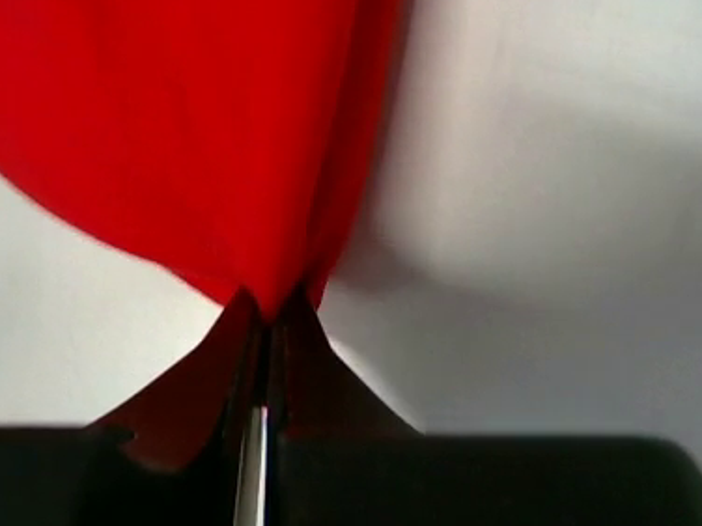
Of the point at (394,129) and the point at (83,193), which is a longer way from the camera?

point at (83,193)

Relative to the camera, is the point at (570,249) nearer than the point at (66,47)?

Yes

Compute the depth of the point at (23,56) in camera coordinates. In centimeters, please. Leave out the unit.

18.8

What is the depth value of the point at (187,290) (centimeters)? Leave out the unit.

19.9

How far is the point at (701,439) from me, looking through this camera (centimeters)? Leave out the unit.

11.5

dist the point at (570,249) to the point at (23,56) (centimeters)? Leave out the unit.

15.2

